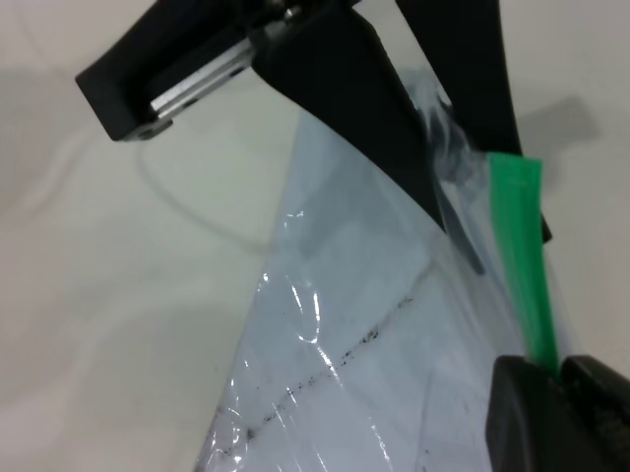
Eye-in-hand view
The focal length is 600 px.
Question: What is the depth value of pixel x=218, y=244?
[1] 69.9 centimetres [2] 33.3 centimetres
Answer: [2]

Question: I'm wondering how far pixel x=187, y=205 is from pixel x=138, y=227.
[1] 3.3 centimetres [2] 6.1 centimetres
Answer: [1]

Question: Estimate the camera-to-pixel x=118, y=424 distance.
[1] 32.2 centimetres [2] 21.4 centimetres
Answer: [1]

